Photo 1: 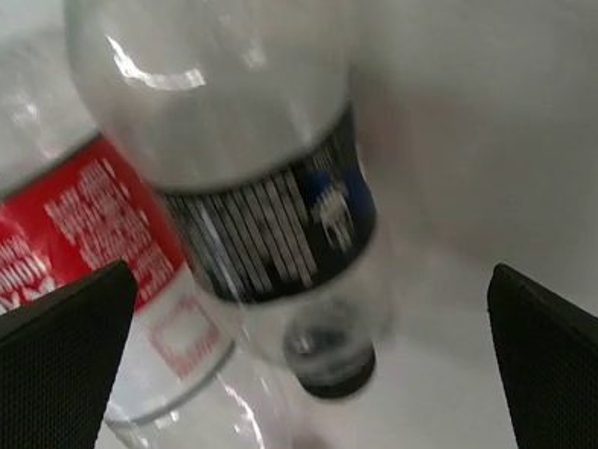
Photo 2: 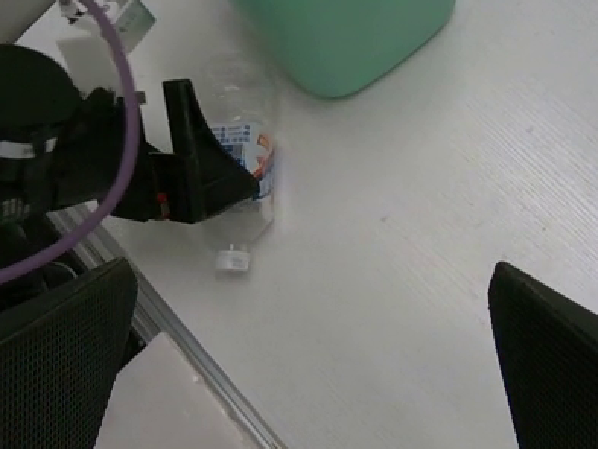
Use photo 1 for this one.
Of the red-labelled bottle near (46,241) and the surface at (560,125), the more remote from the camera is the red-labelled bottle near (46,241).
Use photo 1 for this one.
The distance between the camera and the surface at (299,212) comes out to 0.143 metres.
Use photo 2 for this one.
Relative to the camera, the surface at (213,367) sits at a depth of 0.554 metres.
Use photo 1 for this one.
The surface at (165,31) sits 0.125 metres from the camera.
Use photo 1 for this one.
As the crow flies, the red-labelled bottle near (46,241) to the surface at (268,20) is 0.099 metres.
